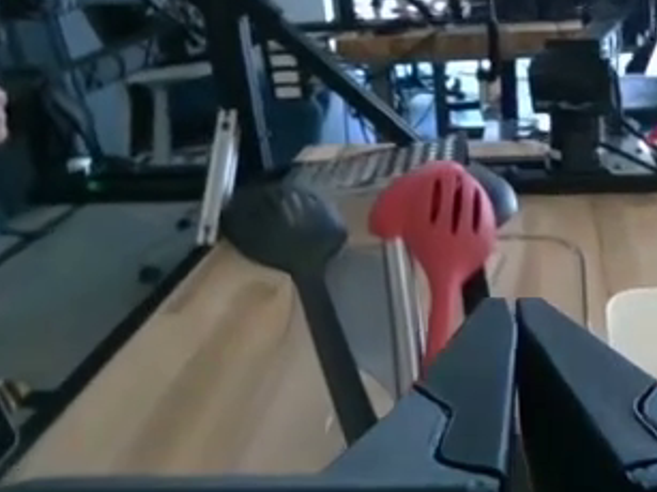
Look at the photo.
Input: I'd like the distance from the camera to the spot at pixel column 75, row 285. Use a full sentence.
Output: The spot at pixel column 75, row 285 appears at a camera distance of 271.1cm.
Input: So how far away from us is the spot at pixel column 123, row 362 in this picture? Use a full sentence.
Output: Along the camera's viewing axis, the spot at pixel column 123, row 362 is 55.5cm out.
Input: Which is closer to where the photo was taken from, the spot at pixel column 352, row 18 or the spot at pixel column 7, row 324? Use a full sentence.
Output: Of the spot at pixel column 352, row 18 and the spot at pixel column 7, row 324, the lower depth value goes to the spot at pixel column 352, row 18.
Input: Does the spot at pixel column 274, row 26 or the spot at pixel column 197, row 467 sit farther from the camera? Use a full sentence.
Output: Of the pair the spot at pixel column 274, row 26 and the spot at pixel column 197, row 467, the one farther out is the spot at pixel column 274, row 26.
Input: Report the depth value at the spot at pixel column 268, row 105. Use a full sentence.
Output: The scene depth at the spot at pixel column 268, row 105 is 78.6cm.
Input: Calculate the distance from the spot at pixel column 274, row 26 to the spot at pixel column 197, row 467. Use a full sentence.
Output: Measured in 3D, the distance from the spot at pixel column 274, row 26 to the spot at pixel column 197, row 467 is 45.6cm.
